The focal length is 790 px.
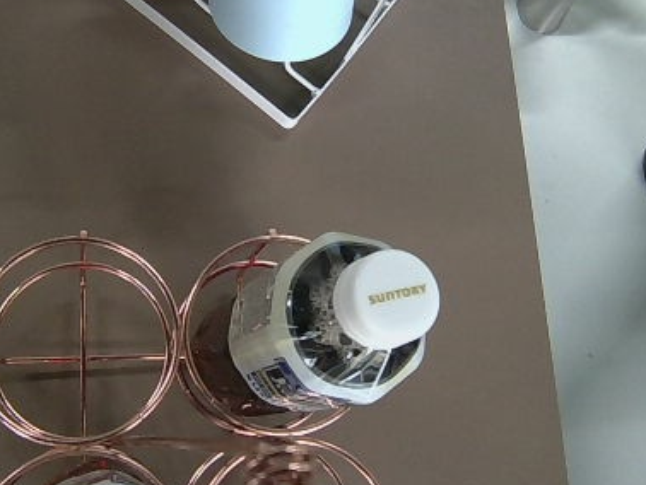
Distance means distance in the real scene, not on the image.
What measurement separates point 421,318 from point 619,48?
1.615 feet

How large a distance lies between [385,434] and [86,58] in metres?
0.287

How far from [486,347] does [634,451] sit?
0.194 m

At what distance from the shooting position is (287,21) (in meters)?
0.383

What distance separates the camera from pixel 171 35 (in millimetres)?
485

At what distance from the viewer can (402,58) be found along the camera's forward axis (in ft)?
1.703

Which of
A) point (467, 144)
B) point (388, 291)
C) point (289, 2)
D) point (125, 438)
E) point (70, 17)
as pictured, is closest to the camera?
point (388, 291)

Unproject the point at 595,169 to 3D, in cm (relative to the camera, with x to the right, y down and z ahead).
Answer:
(21.3, -5.7, 65.0)

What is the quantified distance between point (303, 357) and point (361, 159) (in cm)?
23.1

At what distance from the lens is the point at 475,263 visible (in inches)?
19.78

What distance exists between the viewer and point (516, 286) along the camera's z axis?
19.89 inches

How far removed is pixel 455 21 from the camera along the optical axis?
0.533 m

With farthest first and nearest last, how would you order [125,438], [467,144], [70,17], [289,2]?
[467,144]
[70,17]
[125,438]
[289,2]

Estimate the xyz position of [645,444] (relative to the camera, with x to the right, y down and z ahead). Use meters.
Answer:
(0.235, 0.149, 0.610)

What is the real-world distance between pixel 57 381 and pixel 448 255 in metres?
0.245

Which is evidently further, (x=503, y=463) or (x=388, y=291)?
(x=503, y=463)

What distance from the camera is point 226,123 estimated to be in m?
0.484

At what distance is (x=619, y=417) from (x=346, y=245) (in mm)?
399

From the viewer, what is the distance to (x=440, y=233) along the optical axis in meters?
0.501

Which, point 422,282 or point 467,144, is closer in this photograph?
point 422,282

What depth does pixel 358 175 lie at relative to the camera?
0.497m

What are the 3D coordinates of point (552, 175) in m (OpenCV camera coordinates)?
(0.178, -0.053, 0.640)

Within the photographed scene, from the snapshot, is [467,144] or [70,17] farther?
[467,144]
